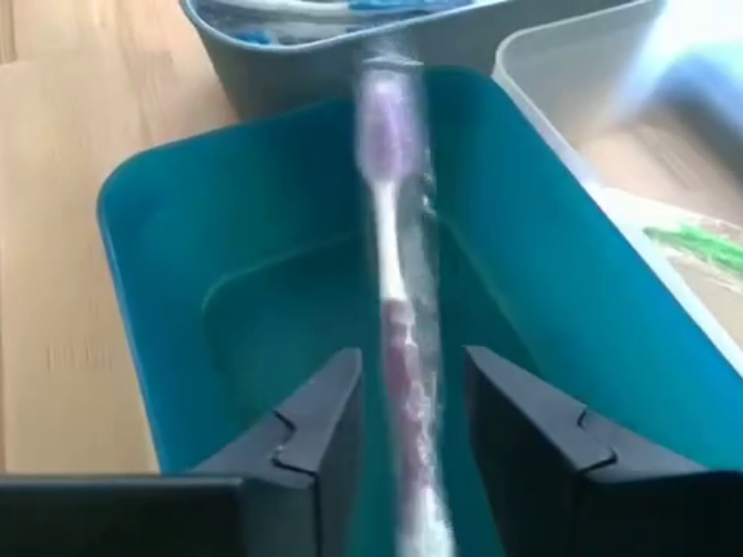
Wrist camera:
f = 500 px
Input: how to center the jaws on the teal bin located at x=232, y=211? left or right, up or down, how much
Report lengths in cm. A rough figure will do. Digits only. Positive means right and up.
Output: -6, 2
Input: Calculate the tool-frame translation, excluding approach, that aligns the gripper with the purple-handled toothbrush located at x=390, y=144. Report lengths in cm. A rough figure will do. Digits only. Positive means right and up.
Output: -1, 4
Input: Ignoring left-right and up-down, how far ahead of the fingers along the gripper's pointing direction is the purple-handled toothbrush located at x=390, y=144? Report lengths in cm. A rough figure will do. Digits only.
Output: 6
Input: How far does the TCP still need to travel forward to reach the level of the teal bin located at x=232, y=211? Report lengths in cm. A rough figure will do. Digits only.
Output: 7
